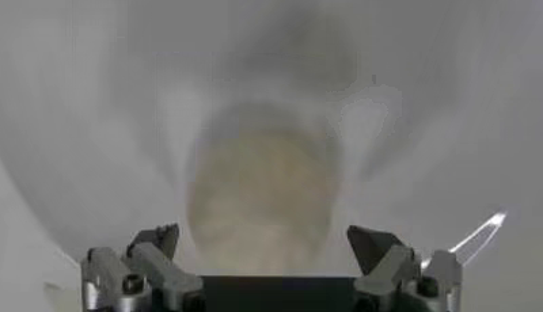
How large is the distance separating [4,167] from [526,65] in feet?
0.971

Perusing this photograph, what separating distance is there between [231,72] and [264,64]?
0.75 inches

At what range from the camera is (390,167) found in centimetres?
27.1

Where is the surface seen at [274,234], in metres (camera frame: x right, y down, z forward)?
(0.001, 0.046, 0.268)

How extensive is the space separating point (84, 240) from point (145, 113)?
0.257ft

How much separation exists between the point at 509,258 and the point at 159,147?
233 mm

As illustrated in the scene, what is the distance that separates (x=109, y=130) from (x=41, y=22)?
6.6cm

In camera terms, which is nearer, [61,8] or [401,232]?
[61,8]

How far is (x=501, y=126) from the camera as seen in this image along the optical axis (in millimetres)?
270

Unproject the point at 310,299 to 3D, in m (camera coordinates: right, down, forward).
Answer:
(0.013, 0.050, 0.160)

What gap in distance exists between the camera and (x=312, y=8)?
9.69 inches

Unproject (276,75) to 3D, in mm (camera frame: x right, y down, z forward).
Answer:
(2, -46, 251)

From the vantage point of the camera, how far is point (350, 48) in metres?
0.254

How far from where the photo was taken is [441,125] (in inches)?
10.62

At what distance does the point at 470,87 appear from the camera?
0.266 m

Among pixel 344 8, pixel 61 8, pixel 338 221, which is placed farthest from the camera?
pixel 338 221

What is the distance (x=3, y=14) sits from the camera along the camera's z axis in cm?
20.9

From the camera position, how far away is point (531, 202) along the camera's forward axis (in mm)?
294

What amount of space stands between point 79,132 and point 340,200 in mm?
154

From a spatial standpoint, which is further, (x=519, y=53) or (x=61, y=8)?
(x=519, y=53)

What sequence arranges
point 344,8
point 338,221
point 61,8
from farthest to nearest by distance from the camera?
point 338,221 → point 344,8 → point 61,8

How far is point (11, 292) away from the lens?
0.841 ft
